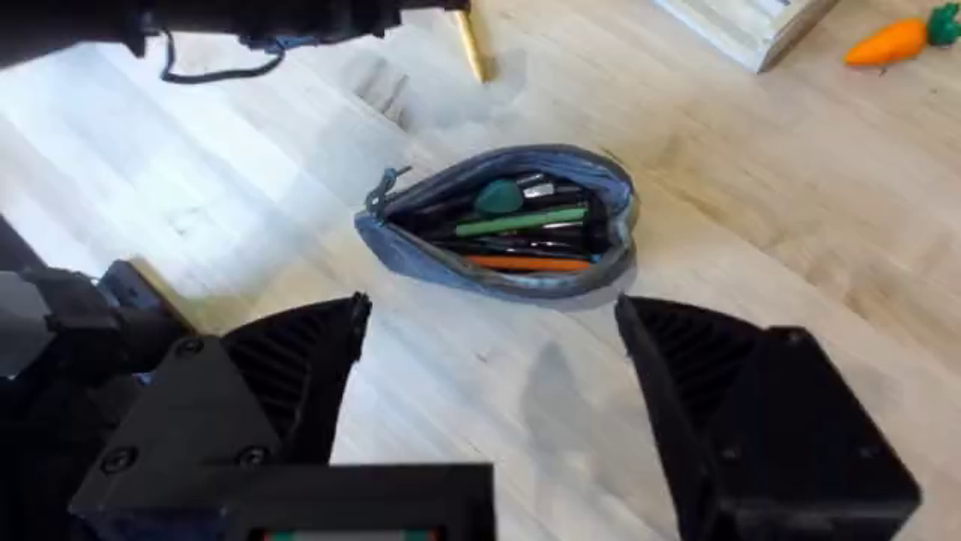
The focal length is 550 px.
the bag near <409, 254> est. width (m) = 0.109
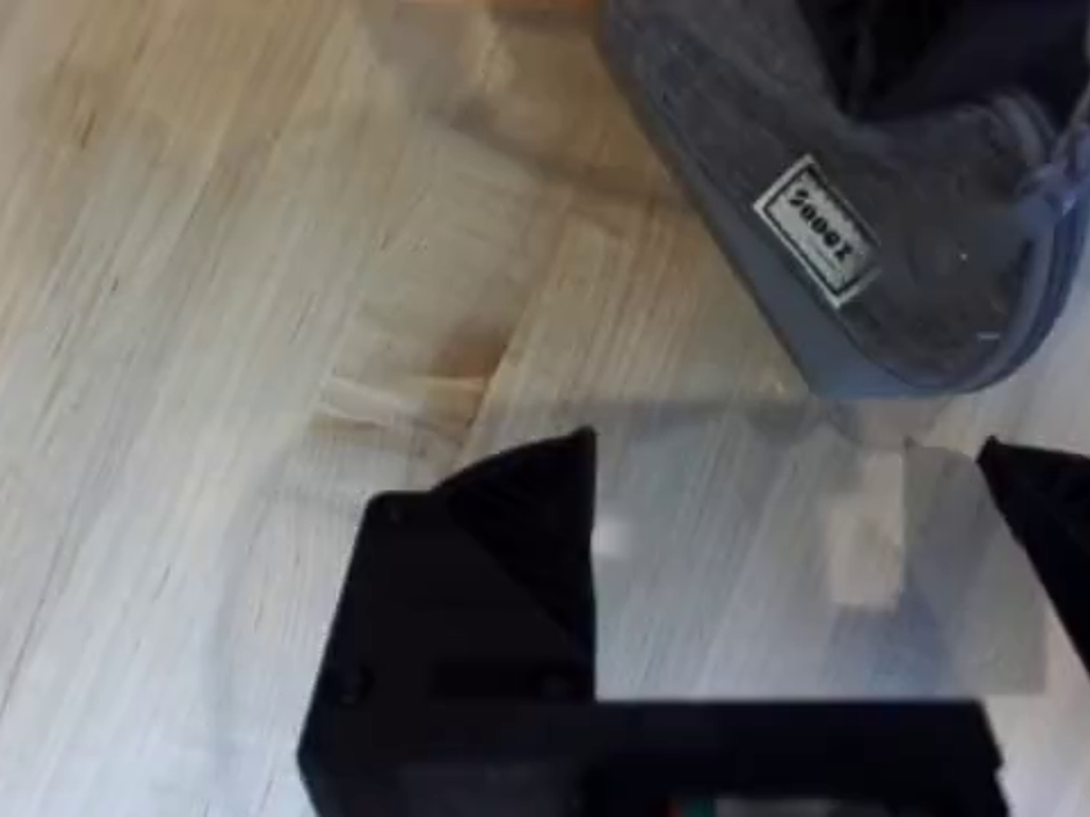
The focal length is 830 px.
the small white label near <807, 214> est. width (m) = 0.018
